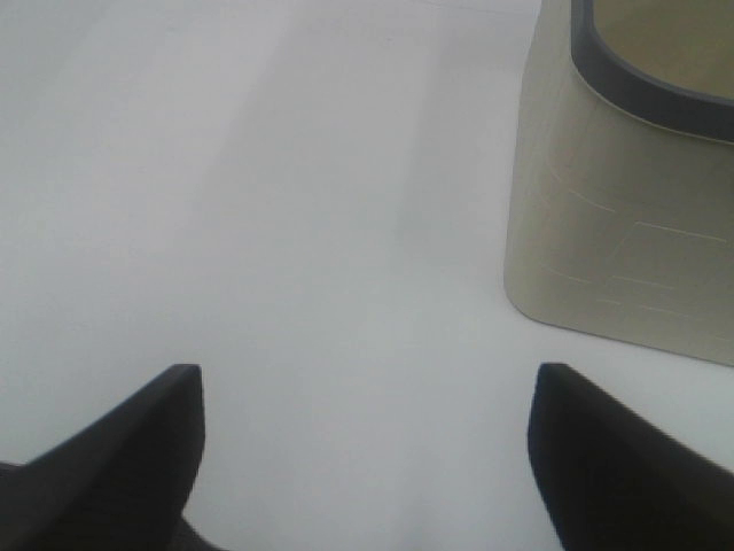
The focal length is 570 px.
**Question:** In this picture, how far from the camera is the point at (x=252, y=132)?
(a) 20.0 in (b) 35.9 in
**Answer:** (a) 20.0 in

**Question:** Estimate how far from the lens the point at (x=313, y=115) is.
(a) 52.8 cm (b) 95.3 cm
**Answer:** (a) 52.8 cm

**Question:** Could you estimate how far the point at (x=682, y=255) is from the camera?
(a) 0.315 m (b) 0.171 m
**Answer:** (a) 0.315 m

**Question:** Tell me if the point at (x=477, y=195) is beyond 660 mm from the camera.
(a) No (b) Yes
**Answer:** (a) No

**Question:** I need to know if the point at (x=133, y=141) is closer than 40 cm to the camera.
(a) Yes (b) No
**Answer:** (b) No

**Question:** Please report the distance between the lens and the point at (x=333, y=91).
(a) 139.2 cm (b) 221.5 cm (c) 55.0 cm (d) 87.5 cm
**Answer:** (c) 55.0 cm

